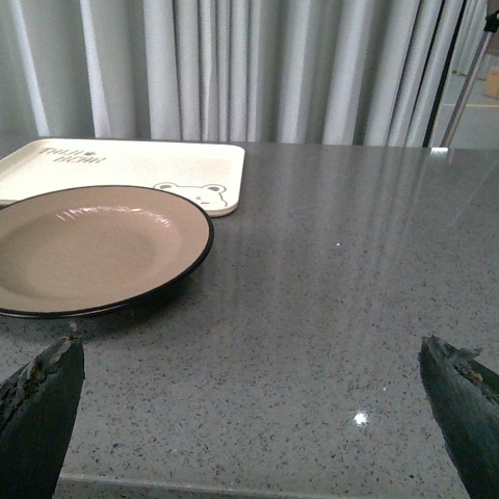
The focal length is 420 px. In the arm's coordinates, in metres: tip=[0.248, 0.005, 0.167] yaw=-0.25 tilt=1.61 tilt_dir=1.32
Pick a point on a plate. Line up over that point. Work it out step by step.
Plate: at (82, 250)
Where the gripper would land: below the picture
Error right in the picture ≈ -0.135 m
Error up in the picture ≈ 0.273 m
Picture right, in the arm's axes = (cos(yaw), sin(yaw)) = (cos(-0.25), sin(-0.25)) = (0.969, -0.247)
Picture up, in the arm's axes = (-sin(yaw), cos(yaw)) = (0.247, 0.969)
Move = error right × picture right + error up × picture up = -0.135 × (0.969, -0.247) + 0.273 × (0.247, 0.969) = (-0.063, 0.298) m
New position = tip + move = (0.248, 0.005) + (-0.063, 0.298) = (0.185, 0.303) m
Length of the move = √((-0.063)² + 0.298²) = 0.305 m
Lined up to begin with (within 0.02 m)? 0.305 ≥ 0.02, so no
